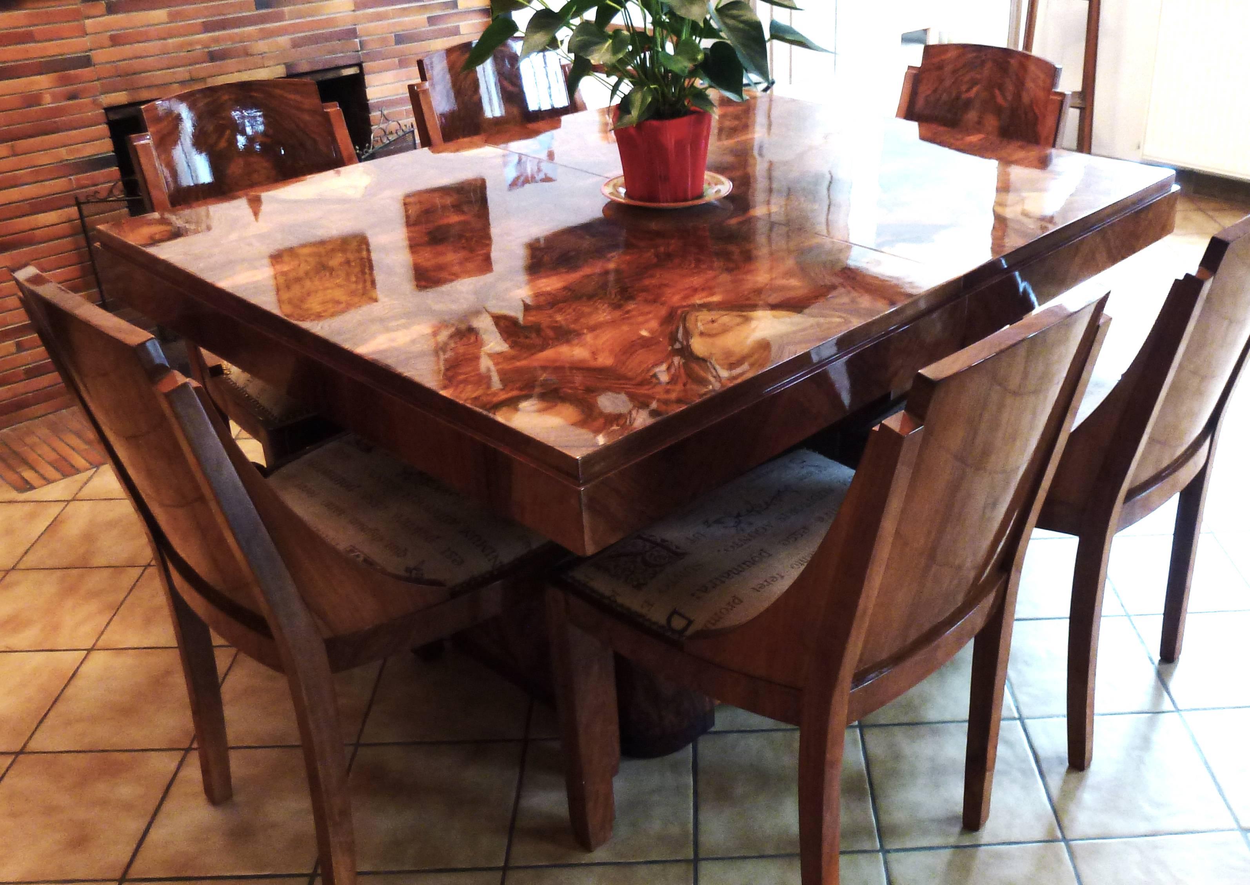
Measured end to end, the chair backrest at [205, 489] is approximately 2 ft.
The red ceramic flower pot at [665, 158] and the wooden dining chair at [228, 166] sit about 3 ft from each other.
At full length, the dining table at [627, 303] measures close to 5 ft.
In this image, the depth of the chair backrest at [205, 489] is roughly 7 ft.
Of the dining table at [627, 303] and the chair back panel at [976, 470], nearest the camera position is the chair back panel.
